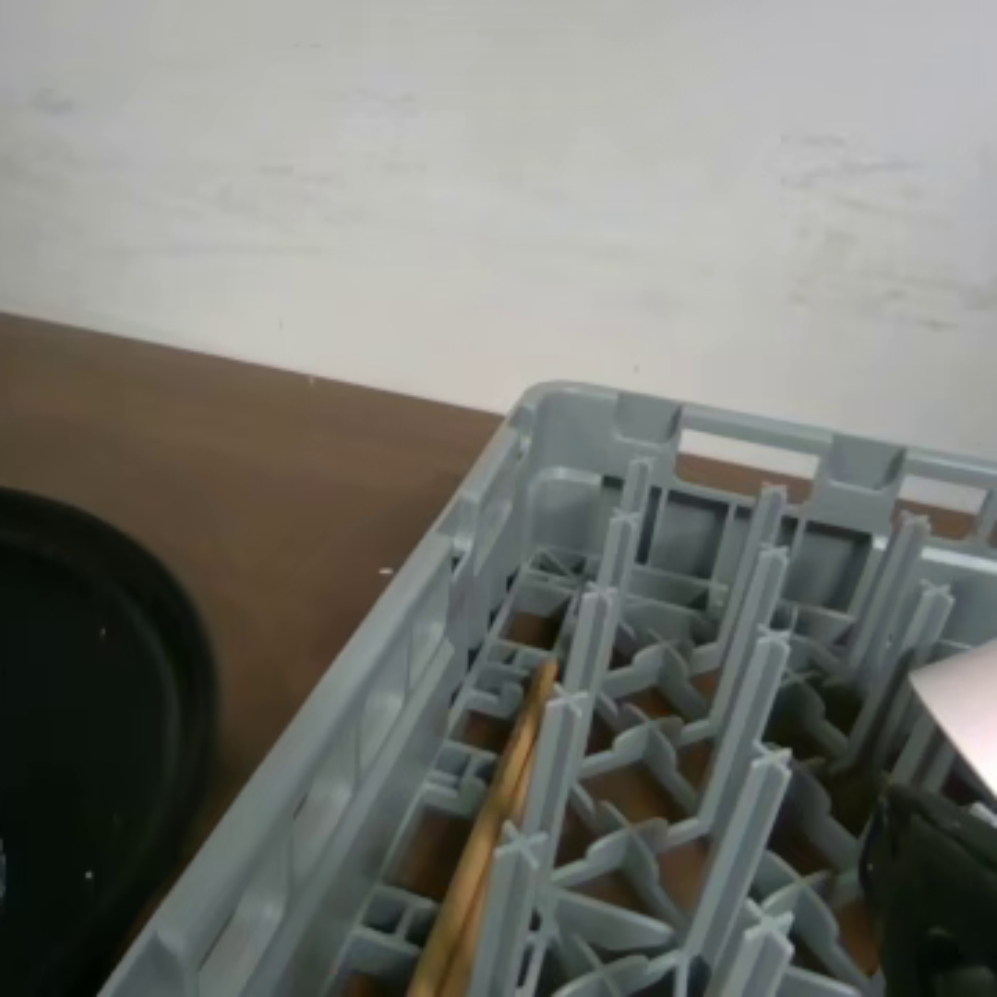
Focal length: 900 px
Query: sideways and vertical correction to aim the gripper at the chopstick at (x=455, y=937)? (in millimetres) Roughly is fine.
Result: 10 mm to the right, 146 mm down.
Query: how far is the chopstick at (x=455, y=937) in front of gripper along the direction its pointing
(in millimetres) Roughly is fine.
Result: Approx. 106 mm.
